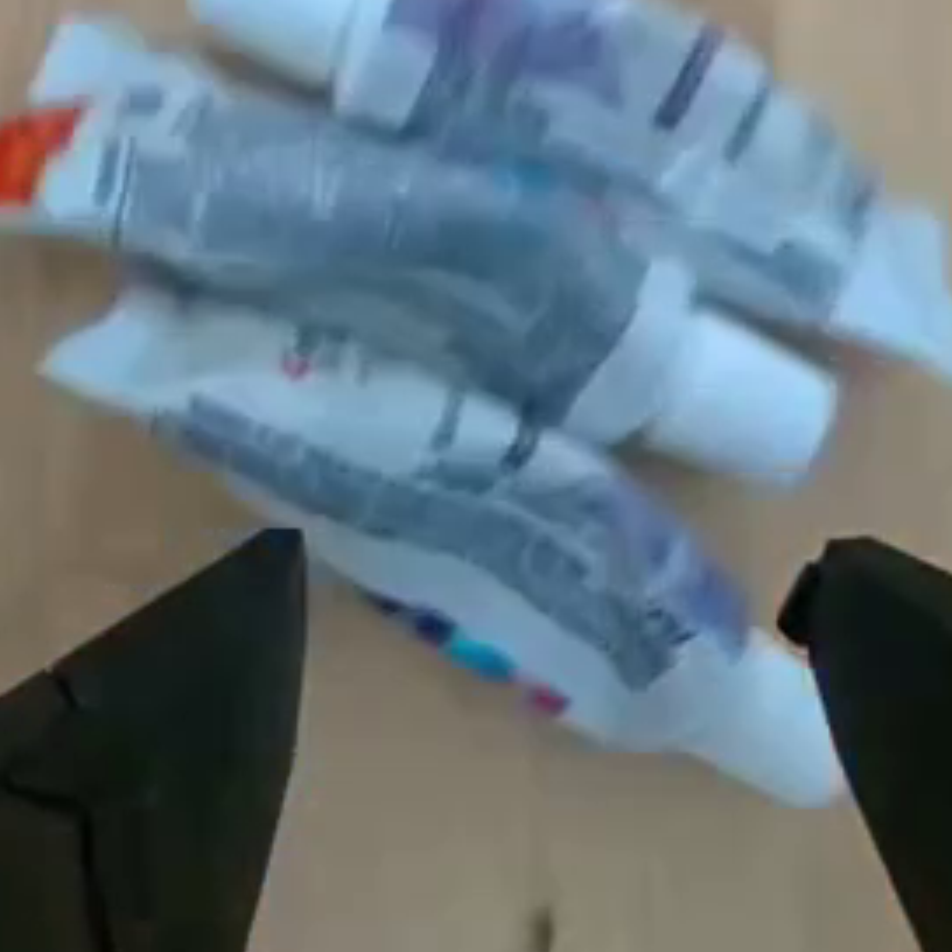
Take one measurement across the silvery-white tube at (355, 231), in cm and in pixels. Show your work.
True size ≈ 9.7 cm
Edge pixels: (16, 118), (836, 393)
Apparent size = sqrt((836 - 16)^2 + (393 - 118)^2) = 865 px
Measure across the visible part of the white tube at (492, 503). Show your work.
True size ≈ 2.6 cm
Edge pixels: (413, 619), (540, 434)
Apparent size = sqrt((540 - 413)^2 + (619 - 434)^2) = 224 px
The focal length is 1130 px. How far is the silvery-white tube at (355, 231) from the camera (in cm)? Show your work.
Depth = focal length * true size / apparent size = 1130 * 9.7 / 865 = 12.7 cm
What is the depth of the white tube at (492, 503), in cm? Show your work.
Depth = focal length * true size / apparent size = 1130 * 2.6 / 224 = 13.1 cm
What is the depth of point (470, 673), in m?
0.137
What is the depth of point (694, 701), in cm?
13.1
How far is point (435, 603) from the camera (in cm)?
13.0
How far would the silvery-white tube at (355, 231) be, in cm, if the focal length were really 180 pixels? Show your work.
Depth = focal length * true size / apparent size = 180 * 9.7 / 865 = 2.0 cm
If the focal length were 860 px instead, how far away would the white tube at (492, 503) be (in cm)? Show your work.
Depth = focal length * true size / apparent size = 860 * 2.6 / 224 = 10.0 cm
